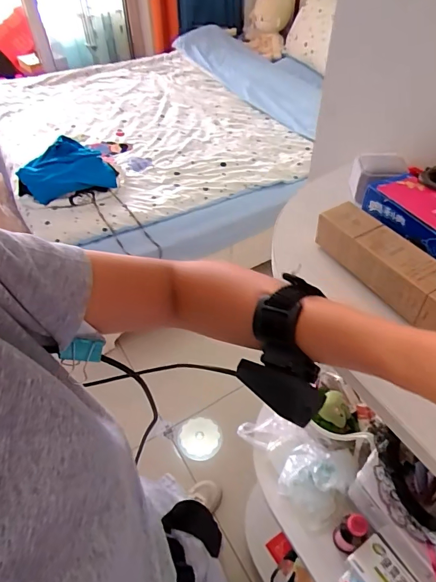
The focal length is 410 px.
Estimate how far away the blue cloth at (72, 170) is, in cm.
159.8
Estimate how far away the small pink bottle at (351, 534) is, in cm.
65.7
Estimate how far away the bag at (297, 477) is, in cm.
76.0
